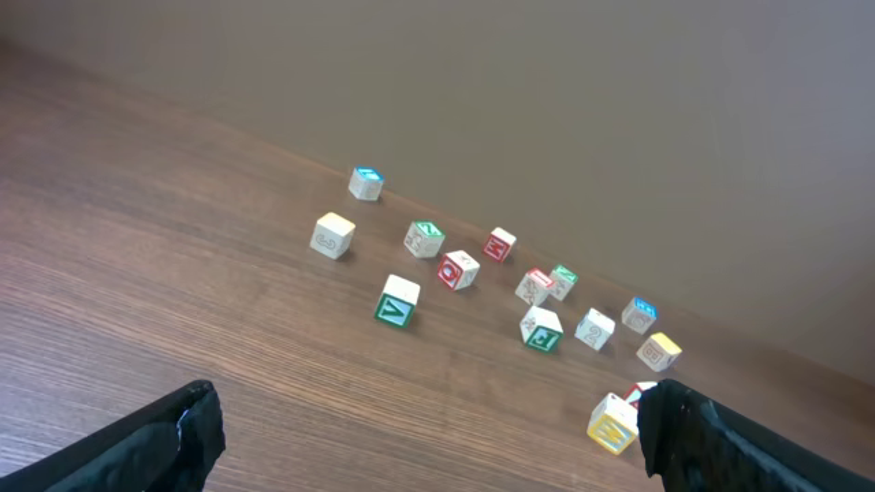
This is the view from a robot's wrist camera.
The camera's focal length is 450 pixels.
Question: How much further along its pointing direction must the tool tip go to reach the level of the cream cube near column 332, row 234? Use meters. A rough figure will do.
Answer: Looks like 0.32 m.

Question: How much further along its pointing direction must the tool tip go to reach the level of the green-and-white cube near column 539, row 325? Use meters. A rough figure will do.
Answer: Looks like 0.29 m.

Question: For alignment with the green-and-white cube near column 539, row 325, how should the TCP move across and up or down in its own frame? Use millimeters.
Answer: Go 99 mm to the right and 188 mm down.

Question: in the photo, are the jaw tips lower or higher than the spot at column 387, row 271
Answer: In the photo, the jaw tips appear lower than the spot at column 387, row 271.

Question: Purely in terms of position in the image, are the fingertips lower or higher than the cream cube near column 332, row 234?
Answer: In the image, the fingertips appear lower than the cream cube near column 332, row 234.

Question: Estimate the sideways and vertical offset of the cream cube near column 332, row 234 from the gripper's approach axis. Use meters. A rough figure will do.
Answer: The alignment correction needed for the cream cube near column 332, row 234 in the gripper's frame is 0.10 m to the left and 0.10 m down.

